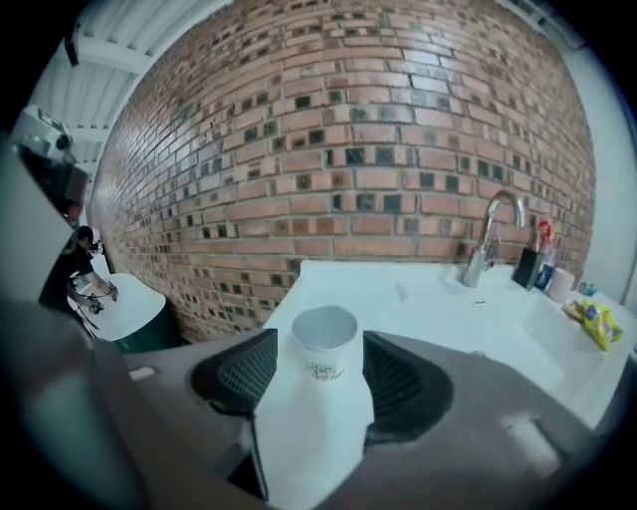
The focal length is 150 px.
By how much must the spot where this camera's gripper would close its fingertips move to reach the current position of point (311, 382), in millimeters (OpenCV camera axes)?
(-5, 123, 68)

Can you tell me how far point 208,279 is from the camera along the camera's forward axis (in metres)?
0.61

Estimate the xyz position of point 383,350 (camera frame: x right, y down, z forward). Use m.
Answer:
(0.039, 0.058, 0.080)

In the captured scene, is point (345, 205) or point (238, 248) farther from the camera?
point (238, 248)

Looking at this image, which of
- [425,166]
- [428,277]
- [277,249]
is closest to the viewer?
[425,166]

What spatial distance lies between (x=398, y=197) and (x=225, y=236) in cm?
58.6

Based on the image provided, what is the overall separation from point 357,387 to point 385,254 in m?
0.34

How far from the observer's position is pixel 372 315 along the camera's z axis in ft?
0.96

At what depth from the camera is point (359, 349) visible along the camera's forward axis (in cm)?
21.8

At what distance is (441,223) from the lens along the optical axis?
351 millimetres

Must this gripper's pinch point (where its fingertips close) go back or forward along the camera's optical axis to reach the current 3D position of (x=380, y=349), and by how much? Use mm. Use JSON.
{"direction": "back", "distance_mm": 23}

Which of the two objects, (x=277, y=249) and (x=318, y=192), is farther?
(x=277, y=249)

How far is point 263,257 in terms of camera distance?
1.649 ft

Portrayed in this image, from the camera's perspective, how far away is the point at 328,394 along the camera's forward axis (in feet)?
0.51

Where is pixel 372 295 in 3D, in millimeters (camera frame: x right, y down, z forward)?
(126, 94, 343)

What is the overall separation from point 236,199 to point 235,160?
13.0 cm

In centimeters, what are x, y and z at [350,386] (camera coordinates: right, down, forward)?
(4.2, 17.7, 16.4)

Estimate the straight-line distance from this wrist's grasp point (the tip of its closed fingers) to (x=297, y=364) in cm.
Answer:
14.6

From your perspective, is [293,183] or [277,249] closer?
[293,183]

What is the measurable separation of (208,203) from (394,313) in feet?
2.26

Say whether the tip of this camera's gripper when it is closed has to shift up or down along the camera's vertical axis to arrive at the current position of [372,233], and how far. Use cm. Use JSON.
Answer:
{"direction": "up", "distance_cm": 11.5}

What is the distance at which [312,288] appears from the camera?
0.38m

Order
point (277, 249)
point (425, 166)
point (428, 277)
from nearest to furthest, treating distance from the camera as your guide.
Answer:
1. point (425, 166)
2. point (428, 277)
3. point (277, 249)

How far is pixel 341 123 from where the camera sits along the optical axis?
320 millimetres

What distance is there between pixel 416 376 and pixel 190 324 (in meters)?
1.30

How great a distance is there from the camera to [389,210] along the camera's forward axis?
374mm

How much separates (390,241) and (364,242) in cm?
7.3
